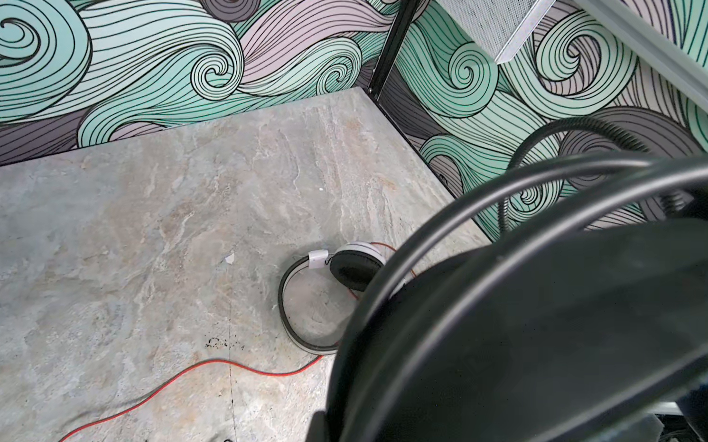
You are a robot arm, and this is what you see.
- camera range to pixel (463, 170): 89.0 cm
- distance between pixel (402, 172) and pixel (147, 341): 63.9 cm
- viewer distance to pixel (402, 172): 82.9 cm
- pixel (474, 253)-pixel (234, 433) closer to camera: pixel (474, 253)
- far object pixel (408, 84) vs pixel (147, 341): pixel (408, 84)
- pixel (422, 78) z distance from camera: 89.5 cm
